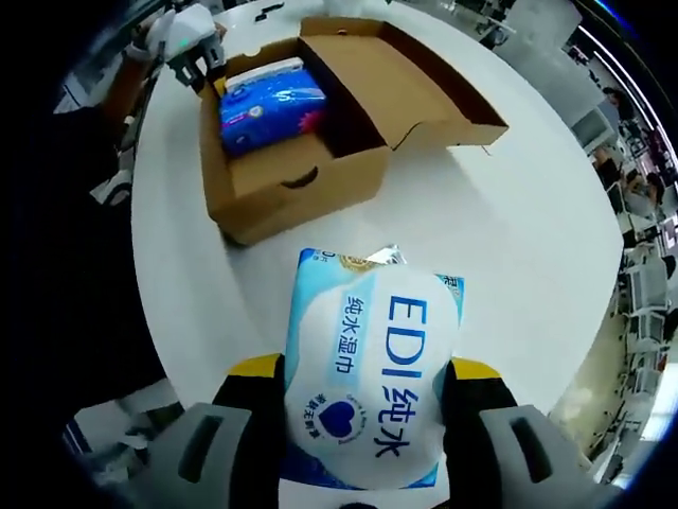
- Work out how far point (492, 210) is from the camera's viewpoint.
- Point (492, 210) sits about 10.5 in away.
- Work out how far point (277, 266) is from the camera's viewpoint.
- Point (277, 266) sits about 9.0 in away.
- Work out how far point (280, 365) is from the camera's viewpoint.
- Point (280, 365) sits about 3.6 in away.
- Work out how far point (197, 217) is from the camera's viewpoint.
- Point (197, 217) sits about 9.1 in away.
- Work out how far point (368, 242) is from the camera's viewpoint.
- Point (368, 242) sits about 9.5 in away.
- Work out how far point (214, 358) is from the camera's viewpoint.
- Point (214, 358) sits about 7.8 in away.
